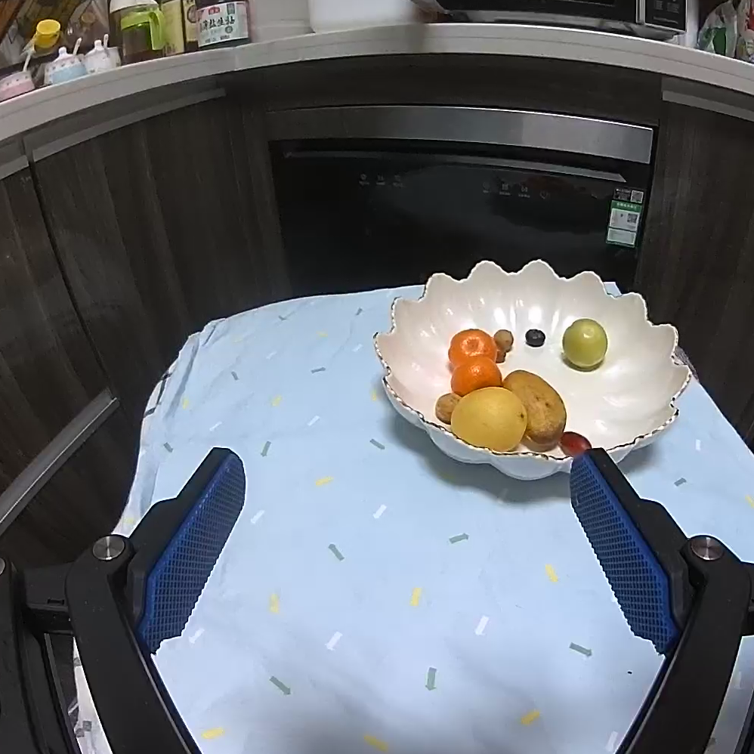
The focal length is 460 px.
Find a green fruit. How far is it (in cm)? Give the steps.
Position in the image: (586, 344)
Opposite edges: (585, 319), (585, 369)
Apparent span = 369 - 319 = 50 px
True span ≈ 5.0 cm
Distance = focal length · true span / apparent span = 460 · 5.0 / 50 = 46.0 cm
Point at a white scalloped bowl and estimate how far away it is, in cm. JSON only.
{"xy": [624, 402], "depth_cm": 40.0}
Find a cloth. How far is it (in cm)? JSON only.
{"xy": [406, 620], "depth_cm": 26.0}
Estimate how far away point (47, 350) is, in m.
0.427
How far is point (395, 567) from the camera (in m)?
0.295
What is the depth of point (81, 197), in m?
0.437
